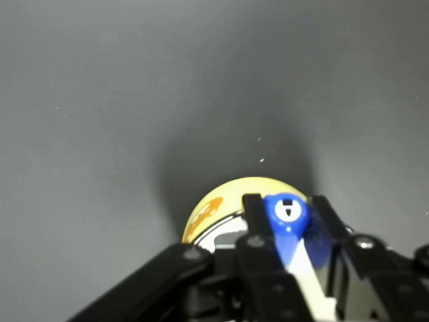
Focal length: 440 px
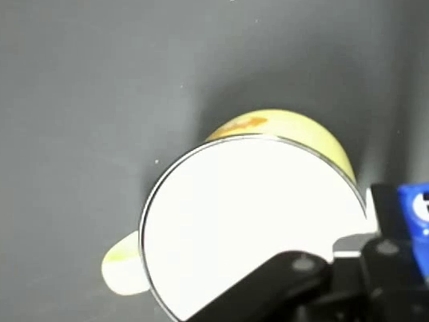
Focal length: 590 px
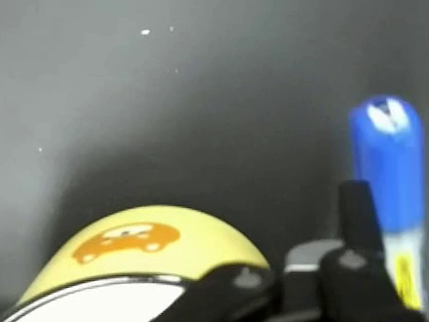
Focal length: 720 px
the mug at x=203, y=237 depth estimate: 9 in
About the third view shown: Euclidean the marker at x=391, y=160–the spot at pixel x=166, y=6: 4 in
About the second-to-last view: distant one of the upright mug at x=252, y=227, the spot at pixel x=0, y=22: The spot at pixel x=0, y=22
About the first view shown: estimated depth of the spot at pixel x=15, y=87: 10 in
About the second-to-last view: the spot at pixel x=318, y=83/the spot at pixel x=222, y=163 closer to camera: The spot at pixel x=222, y=163
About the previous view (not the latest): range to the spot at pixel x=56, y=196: 14 in
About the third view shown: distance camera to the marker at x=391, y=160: 8 in
